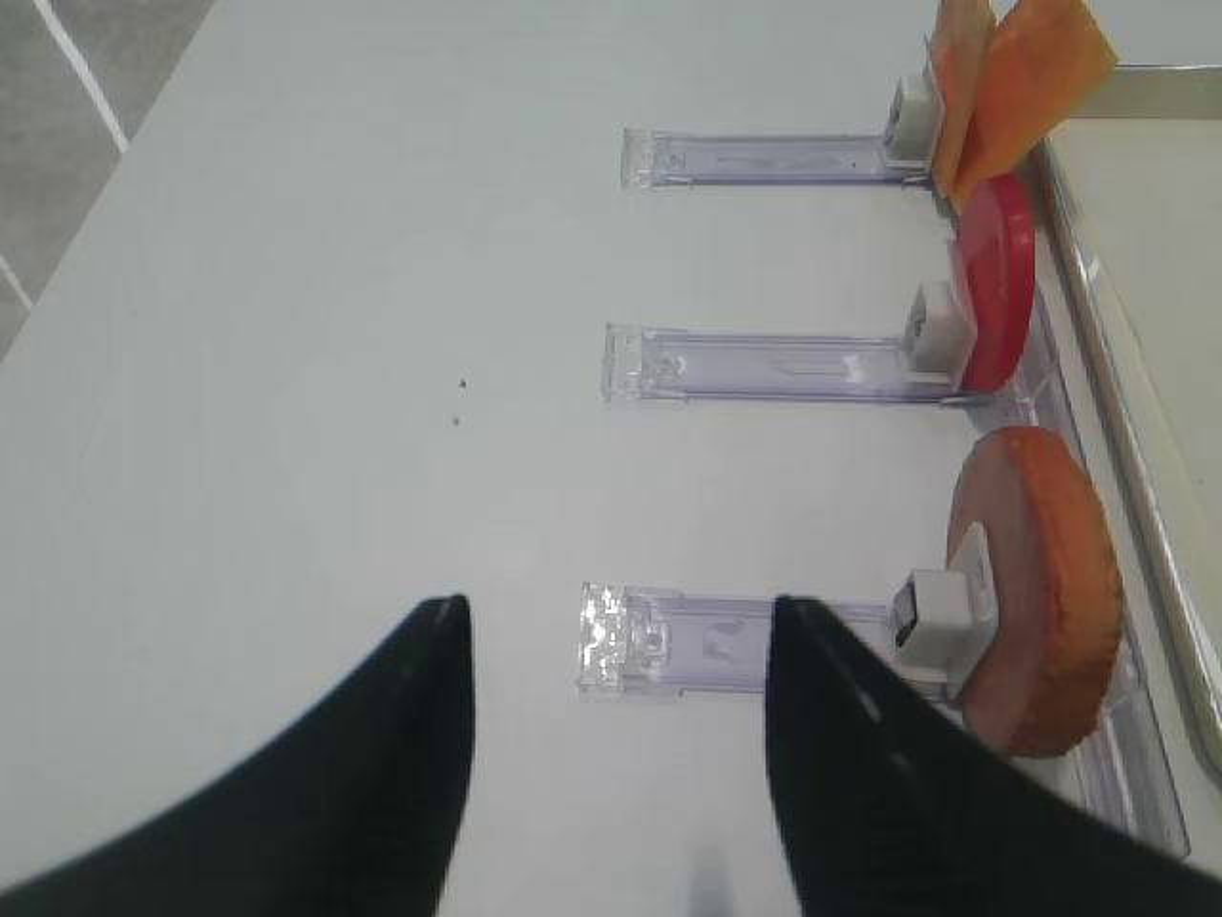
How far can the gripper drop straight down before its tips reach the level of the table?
Roughly 0.202 m.
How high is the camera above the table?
Roughly 0.316 m.
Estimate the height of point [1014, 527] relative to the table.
Roughly 0.081 m.
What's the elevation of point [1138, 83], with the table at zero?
Roughly 0.017 m.
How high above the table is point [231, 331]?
Roughly 0.000 m.
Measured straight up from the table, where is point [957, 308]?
Roughly 0.046 m.
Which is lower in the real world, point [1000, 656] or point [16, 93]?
Point [16, 93].
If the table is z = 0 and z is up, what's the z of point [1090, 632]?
Roughly 0.090 m.
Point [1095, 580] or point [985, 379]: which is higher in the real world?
Point [1095, 580].
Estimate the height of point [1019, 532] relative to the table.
Roughly 0.083 m.
